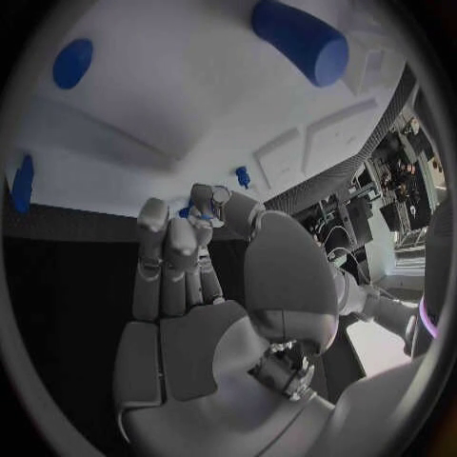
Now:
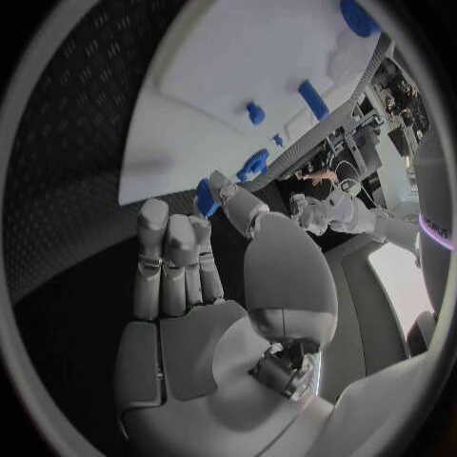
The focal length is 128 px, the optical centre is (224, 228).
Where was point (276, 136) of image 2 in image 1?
[240, 171]
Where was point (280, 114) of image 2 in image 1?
[236, 119]
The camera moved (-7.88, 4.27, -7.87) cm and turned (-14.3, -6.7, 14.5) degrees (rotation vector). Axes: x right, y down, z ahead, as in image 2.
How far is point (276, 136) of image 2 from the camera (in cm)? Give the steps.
In image 1: (240, 171)
Lens distortion: too large to triangulate
Depth by eye ≈ 20.0 cm
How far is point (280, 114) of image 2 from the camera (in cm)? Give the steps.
In image 1: (236, 119)
Lens distortion: too large to triangulate
Depth by eye ≈ 14.2 cm
